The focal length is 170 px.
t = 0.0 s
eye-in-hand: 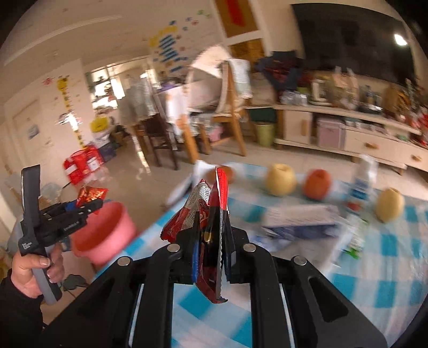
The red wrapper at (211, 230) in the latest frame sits 10.1 cm from the camera.
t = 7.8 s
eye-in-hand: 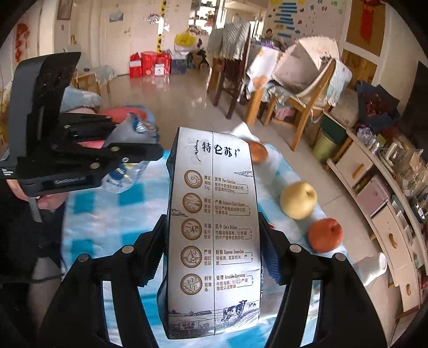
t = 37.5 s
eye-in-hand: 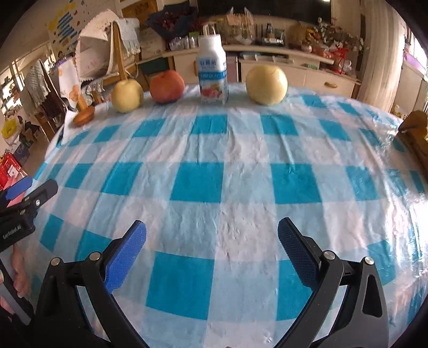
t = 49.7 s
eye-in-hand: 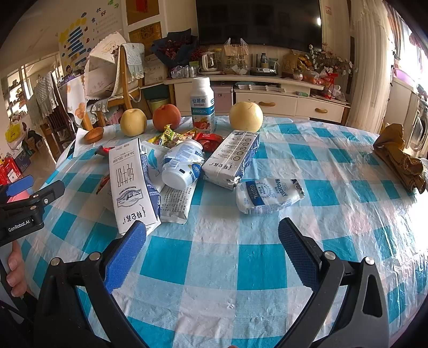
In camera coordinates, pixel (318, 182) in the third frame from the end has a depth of 110.7 cm.
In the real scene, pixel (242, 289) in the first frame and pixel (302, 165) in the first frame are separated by 123.2 cm, point to point.
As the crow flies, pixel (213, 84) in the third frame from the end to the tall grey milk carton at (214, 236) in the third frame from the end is 229.7 cm.
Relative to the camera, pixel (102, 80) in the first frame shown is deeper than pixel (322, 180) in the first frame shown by 266.8 cm.
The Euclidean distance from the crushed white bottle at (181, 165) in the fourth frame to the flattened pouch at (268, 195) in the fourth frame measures 12.4 cm.
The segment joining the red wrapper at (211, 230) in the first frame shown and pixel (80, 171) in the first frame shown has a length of 325.4 cm.
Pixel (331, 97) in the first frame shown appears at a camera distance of 96.3 cm.
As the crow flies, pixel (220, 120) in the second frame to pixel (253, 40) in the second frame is 84.6 cm.
